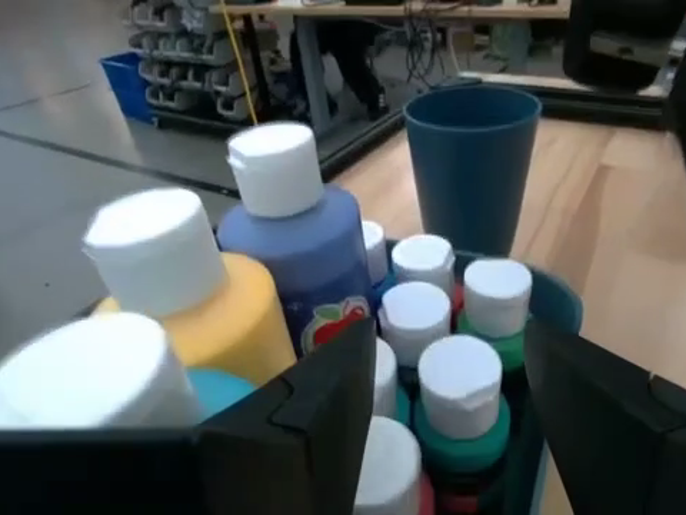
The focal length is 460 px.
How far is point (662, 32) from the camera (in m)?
0.175
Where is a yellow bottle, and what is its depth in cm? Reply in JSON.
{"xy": [205, 291], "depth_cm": 11.4}
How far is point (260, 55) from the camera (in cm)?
278.8
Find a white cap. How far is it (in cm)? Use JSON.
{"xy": [152, 251], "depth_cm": 10.0}
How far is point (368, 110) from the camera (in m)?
3.136
